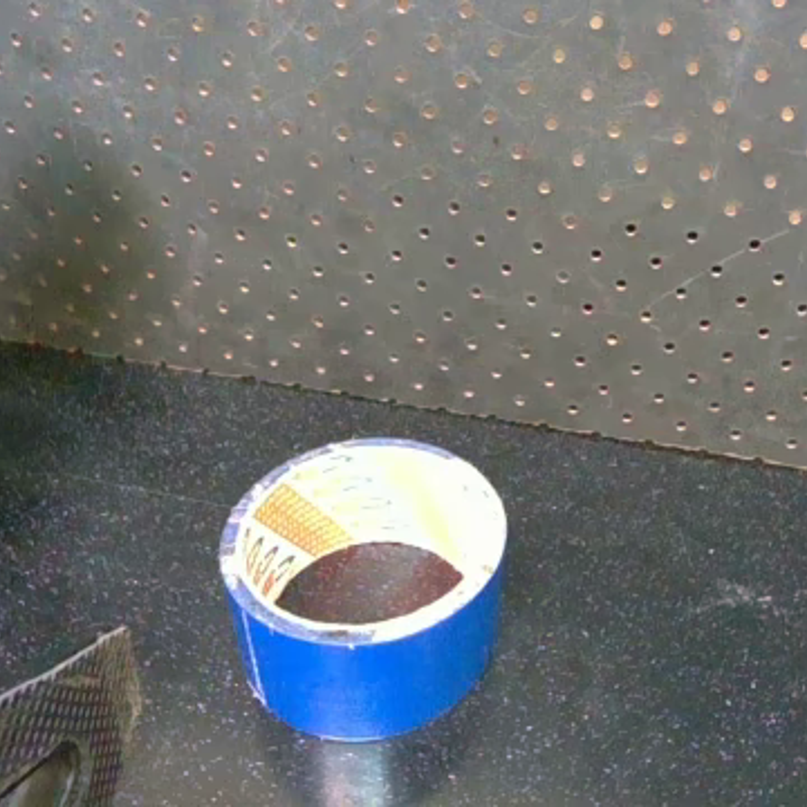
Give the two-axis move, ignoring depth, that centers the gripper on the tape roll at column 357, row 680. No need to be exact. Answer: Left by 4 cm, down by 9 cm
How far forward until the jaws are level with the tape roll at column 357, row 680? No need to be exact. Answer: ~7 cm
